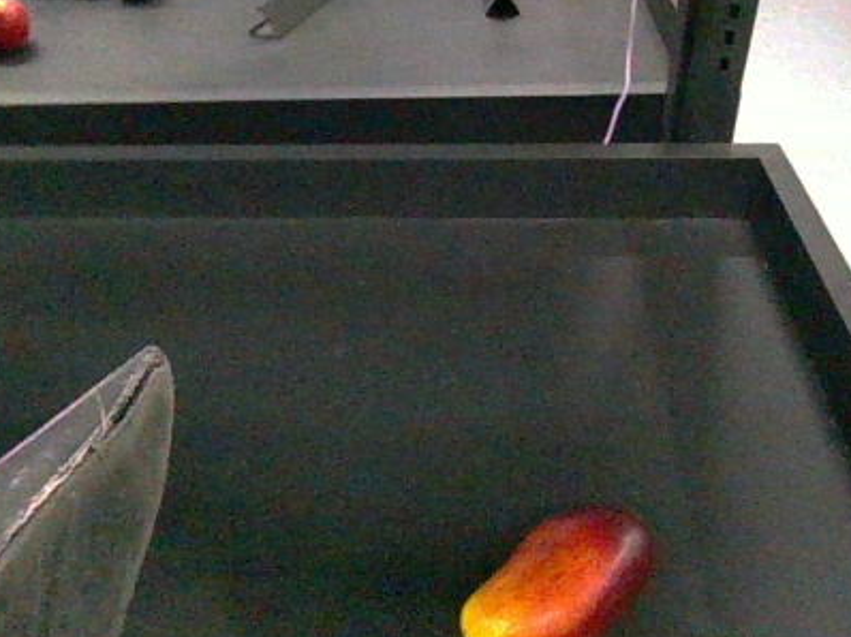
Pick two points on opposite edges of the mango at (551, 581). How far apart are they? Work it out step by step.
Real size ~ 6.4 cm
Edges: (516, 549), (606, 632)
Apparent size = sqrt((606 - 516)**2 + (632 - 549)**2) = 122 px
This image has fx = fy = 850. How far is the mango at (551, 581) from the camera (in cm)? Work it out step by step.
Distance = focal length * real size / apparent size = 850 * 6.4 / 122 = 44.6 cm
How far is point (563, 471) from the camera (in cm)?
57.9
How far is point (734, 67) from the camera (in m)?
0.782
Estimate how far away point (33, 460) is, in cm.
7.8
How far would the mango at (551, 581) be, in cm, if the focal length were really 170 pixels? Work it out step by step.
Distance = focal length * real size / apparent size = 170 * 6.4 / 122 = 8.9 cm
